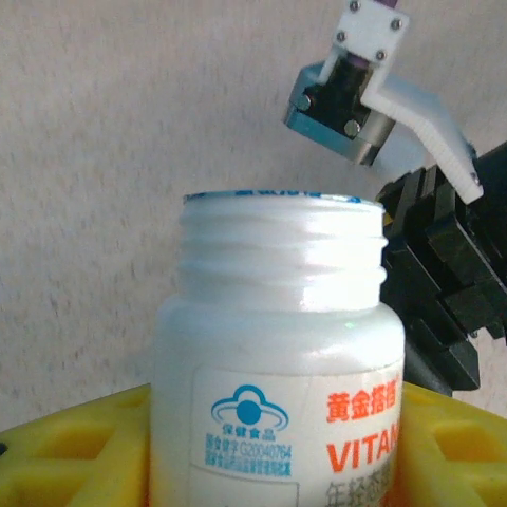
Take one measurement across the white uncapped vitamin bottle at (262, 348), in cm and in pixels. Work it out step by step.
Real span ≈ 4.0 cm
Opposite edges: (154, 347), (403, 351)
Span in pixels = √((403 - 154)² + (351 - 347)²) = 249 px
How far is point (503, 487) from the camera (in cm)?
5.7
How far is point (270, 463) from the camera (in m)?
0.055
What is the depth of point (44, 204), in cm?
30.7
